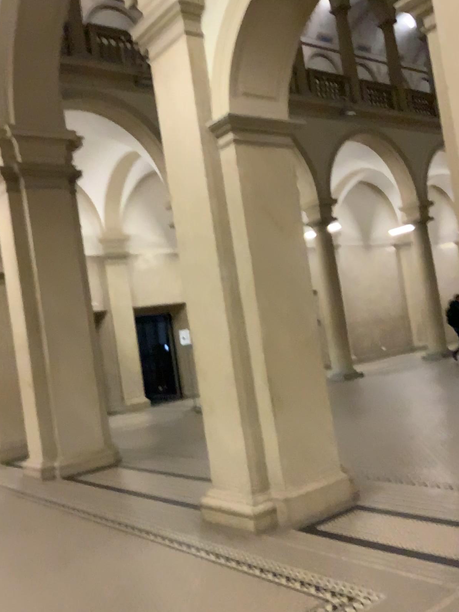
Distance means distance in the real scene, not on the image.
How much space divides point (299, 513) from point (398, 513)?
747 mm

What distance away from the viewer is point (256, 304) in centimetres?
483

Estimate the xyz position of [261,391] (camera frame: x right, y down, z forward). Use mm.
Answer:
(251, 659, 4768)

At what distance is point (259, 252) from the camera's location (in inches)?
193

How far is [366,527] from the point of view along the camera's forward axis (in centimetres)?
455

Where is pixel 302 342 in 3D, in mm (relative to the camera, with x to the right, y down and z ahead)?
(574, 286, 4875)

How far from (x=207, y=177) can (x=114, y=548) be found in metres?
3.00

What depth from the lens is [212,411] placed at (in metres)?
4.96

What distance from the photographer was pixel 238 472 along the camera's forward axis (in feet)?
15.9

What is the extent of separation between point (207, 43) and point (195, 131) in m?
0.66

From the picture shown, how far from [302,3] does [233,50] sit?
0.64 meters

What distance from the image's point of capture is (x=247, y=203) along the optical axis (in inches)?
194

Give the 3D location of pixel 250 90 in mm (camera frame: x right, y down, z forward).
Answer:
(164, -1692, 4898)

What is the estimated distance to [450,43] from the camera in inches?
123

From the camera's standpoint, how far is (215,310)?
4839mm

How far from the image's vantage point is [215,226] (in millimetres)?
4929

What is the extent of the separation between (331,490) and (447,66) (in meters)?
3.22
